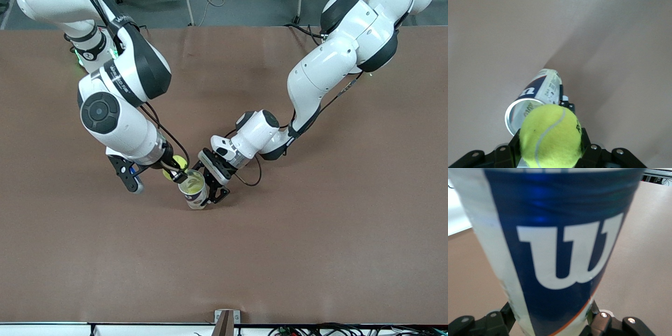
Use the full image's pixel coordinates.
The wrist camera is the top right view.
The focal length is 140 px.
| distant one of pixel (x=651, y=26), the ball @ (x=551, y=137) | pixel (x=651, y=26) |
| pixel (x=448, y=53) depth from viewpoint | 0.385 m |
| pixel (x=535, y=153) distance from viewpoint | 0.110 m |
| pixel (x=510, y=152) distance to camera | 0.108 m |
| distance camera to pixel (x=527, y=61) | 0.386 m |
| closer one (pixel (x=567, y=156), pixel (x=595, y=132)) | pixel (x=567, y=156) |
| 3D dist pixel (x=595, y=132) to the ball @ (x=551, y=137) | 0.381 m |
